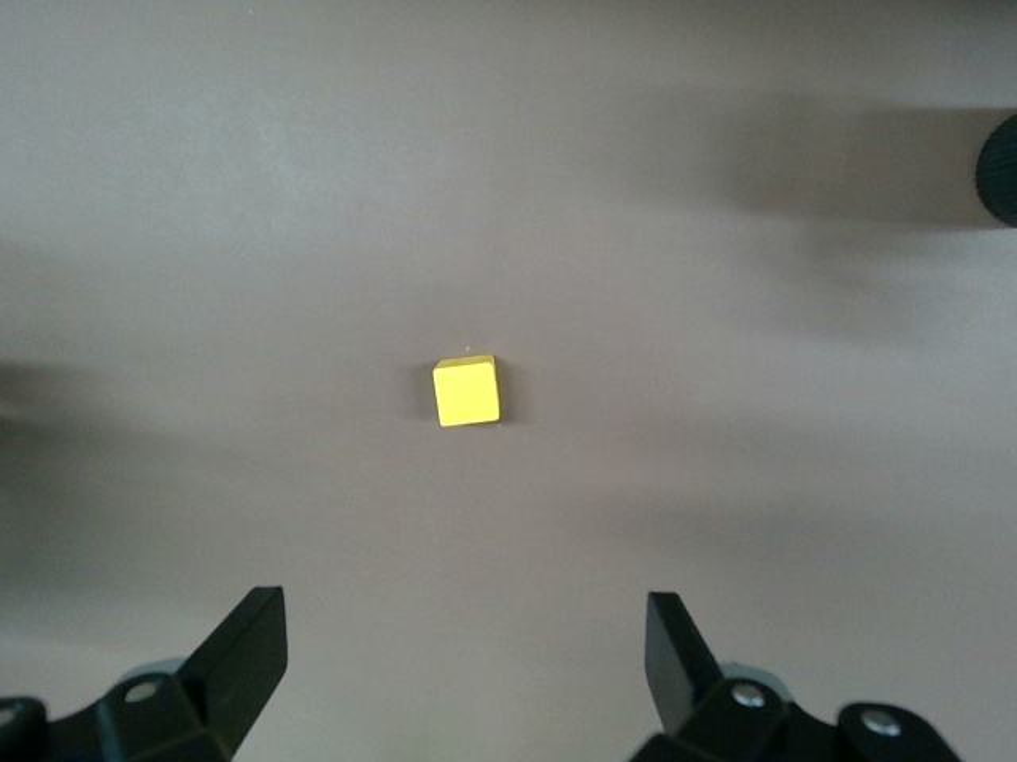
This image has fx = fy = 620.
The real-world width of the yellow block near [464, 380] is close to 5.1 centimeters.
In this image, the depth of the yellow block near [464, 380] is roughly 50.5 centimeters.
